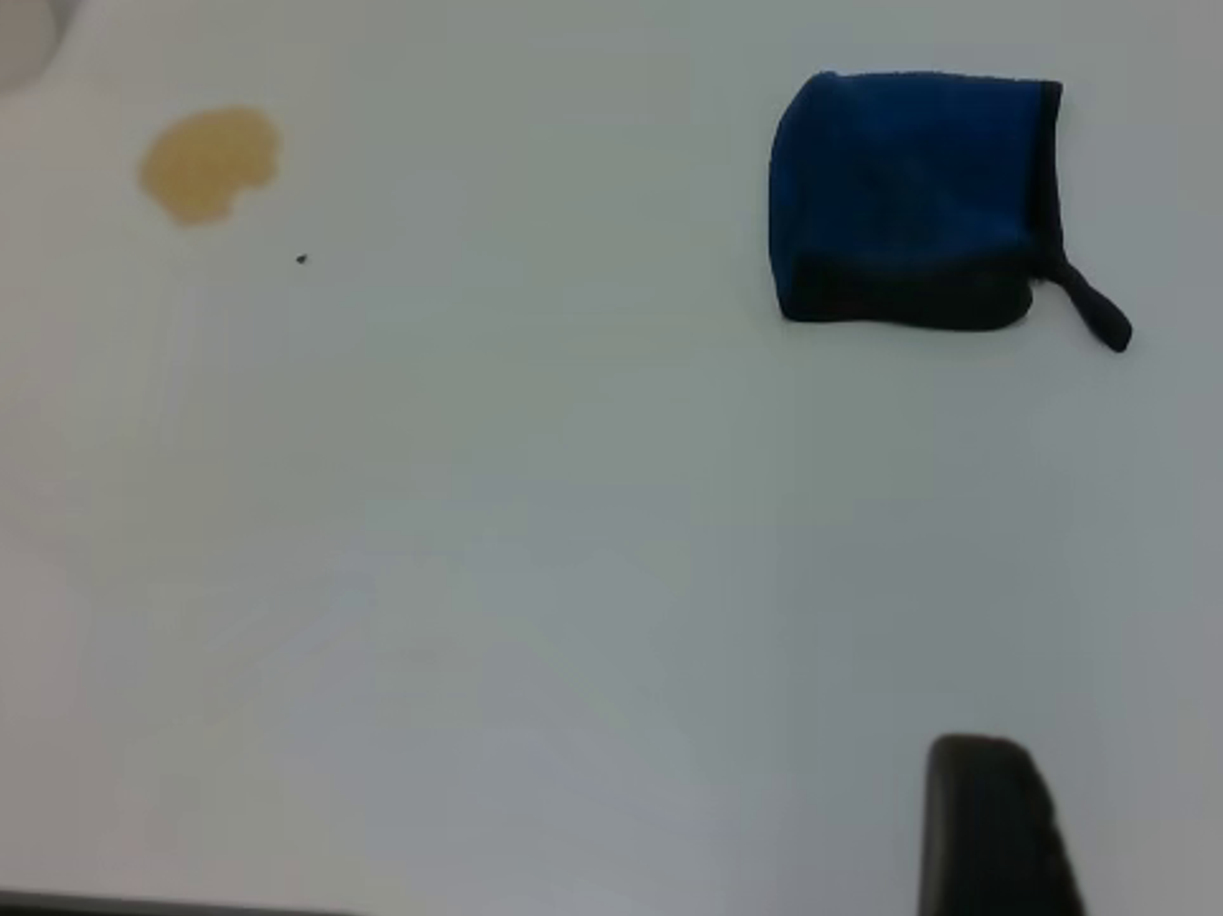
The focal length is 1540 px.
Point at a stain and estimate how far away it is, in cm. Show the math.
Pixel: (214, 156)
Endpoints: (161, 202), (265, 117)
Size in the image = √((265 − 161)² + (202 − 117)²) = 134 px
Real size ≈ 5.6 cm
Depth = focal length × real size ÷ size in the image = 1540 × 5.6 ÷ 134 = 64.4 cm
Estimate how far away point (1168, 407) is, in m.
0.57
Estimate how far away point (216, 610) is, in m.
0.52
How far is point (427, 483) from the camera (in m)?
0.55
